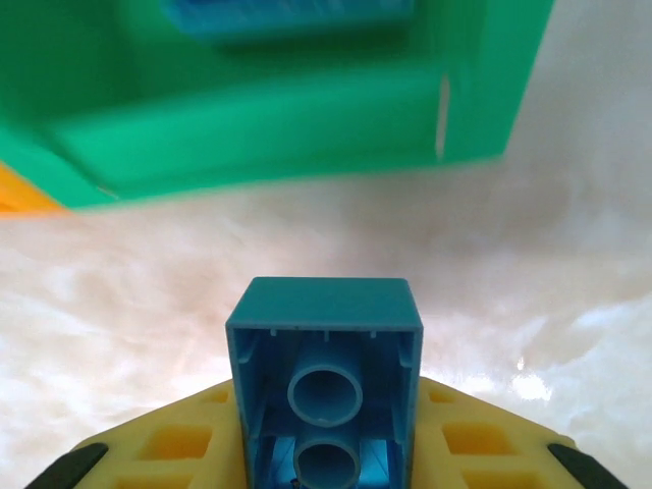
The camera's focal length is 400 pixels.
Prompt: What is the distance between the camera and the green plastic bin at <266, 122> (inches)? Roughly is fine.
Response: 4 inches.

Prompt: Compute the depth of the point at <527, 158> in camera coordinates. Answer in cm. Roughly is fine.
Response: 12 centimeters.

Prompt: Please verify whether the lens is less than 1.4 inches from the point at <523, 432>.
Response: No.

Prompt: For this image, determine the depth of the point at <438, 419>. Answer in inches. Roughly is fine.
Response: 3 inches.

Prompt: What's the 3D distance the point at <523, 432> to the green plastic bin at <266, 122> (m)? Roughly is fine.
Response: 0.08 meters.

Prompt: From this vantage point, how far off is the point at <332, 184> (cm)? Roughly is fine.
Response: 13 centimeters.

